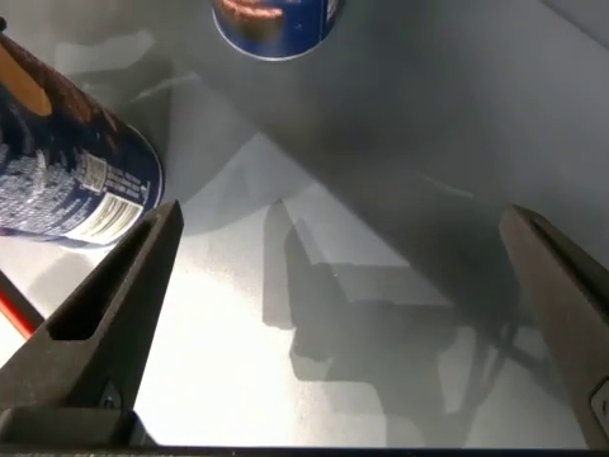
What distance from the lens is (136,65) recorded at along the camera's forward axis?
9.32 inches

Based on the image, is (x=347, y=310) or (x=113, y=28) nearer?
(x=347, y=310)

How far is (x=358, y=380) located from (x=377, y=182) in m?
0.10

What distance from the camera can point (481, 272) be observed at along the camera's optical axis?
200mm

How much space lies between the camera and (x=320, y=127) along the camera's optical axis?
221 mm

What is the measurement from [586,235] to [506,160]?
0.175 feet

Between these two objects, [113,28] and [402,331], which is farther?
[113,28]

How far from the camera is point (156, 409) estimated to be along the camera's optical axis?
0.20 m

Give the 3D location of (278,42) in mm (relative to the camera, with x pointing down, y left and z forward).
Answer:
(-96, 13, 214)

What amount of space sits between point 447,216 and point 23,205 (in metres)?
0.18

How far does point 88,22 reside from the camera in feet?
0.80

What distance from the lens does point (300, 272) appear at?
207 mm

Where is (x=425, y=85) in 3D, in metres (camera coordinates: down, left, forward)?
(-0.077, -0.065, 0.221)

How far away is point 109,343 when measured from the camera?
7.8 cm

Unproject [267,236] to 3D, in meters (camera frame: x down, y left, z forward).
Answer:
(0.004, 0.019, 0.211)

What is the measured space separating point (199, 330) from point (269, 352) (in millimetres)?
36

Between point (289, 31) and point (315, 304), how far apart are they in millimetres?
136

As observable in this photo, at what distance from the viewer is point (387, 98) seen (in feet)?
0.73

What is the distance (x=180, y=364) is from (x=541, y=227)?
6.64 inches

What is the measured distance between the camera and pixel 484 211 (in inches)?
8.11
